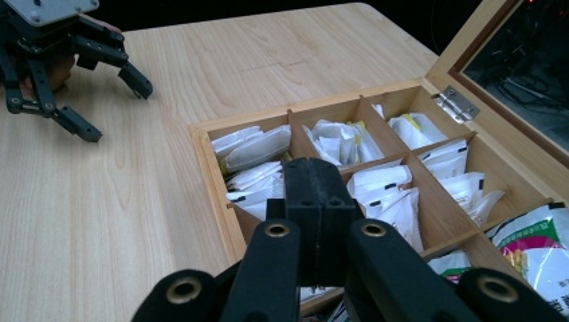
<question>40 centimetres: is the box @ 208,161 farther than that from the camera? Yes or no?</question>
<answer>No.</answer>
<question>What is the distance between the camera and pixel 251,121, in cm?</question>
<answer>22.8 centimetres.</answer>
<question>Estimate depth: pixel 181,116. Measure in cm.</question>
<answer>33.3 centimetres.</answer>
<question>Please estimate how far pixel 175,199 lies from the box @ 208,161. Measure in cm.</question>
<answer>8.7 centimetres.</answer>
